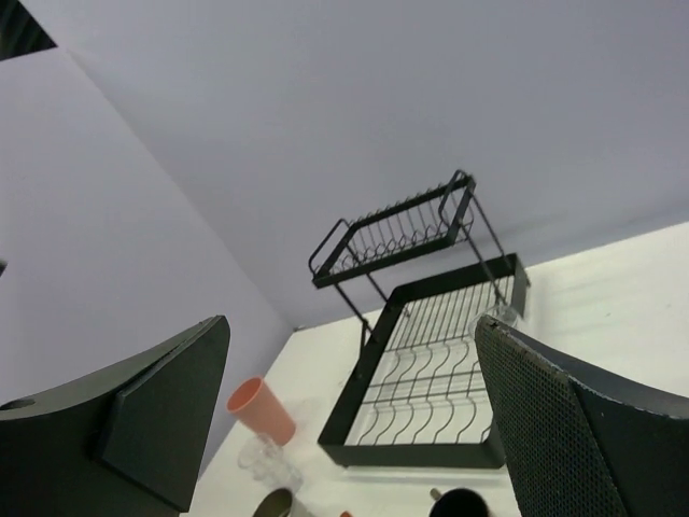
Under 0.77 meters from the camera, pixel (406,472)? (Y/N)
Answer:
Y
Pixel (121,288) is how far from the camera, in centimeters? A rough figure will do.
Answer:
In this image, the depth of pixel (121,288) is roughly 93 centimeters.
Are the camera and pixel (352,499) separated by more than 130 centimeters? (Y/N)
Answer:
N
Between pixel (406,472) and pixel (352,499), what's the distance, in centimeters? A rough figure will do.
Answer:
distance from pixel (406,472) to pixel (352,499) is roughly 9 centimeters
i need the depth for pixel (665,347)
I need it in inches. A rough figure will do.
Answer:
The distance between the lens and pixel (665,347) is 21 inches.
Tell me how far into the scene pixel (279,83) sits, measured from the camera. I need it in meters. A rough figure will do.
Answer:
The range from the camera to pixel (279,83) is 0.85 meters.
